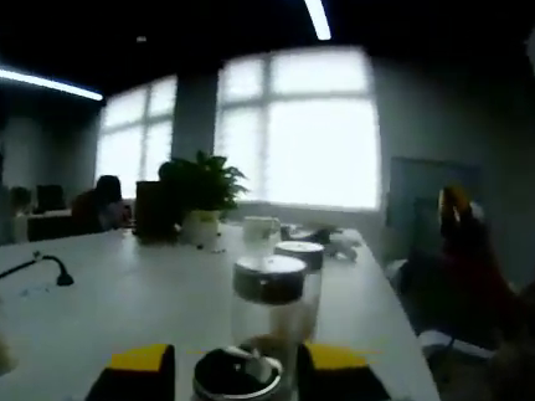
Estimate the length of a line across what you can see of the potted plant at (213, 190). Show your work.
Actual size ≈ 29.6 cm
Opposite edges: (172, 204), (239, 182)
Apparent size = √((239 − 172)² + (204 − 182)²) = 71 px
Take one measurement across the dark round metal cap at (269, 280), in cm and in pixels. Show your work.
Actual size ≈ 5.1 cm
Opposite edges: (233, 280), (303, 280)
Apparent size = 303 − 233 = 70 px
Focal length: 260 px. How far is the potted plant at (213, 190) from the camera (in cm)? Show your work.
Depth = focal length × actual size / apparent size = 260 × 29.6 / 71 = 108.4 cm
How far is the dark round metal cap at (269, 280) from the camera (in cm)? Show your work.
Depth = focal length × actual size / apparent size = 260 × 5.1 / 70 = 18.9 cm
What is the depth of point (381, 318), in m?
0.345
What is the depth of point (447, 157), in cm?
180.5
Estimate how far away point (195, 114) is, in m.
2.998
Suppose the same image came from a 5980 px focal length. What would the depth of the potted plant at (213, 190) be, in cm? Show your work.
Depth = focal length × actual size / apparent size = 5980 × 29.6 / 71 = 2493.1 cm
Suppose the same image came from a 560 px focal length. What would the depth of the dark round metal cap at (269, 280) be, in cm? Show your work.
Depth = focal length × actual size / apparent size = 560 × 5.1 / 70 = 40.8 cm
